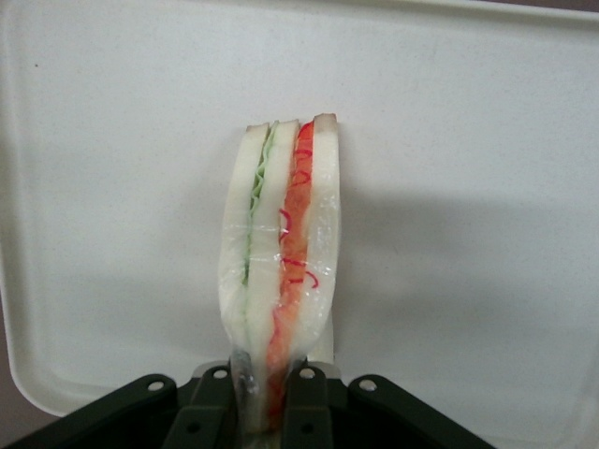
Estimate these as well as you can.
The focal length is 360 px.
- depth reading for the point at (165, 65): 189 mm.
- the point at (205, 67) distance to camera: 189 mm.
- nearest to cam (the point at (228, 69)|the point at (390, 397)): The point at (390, 397).
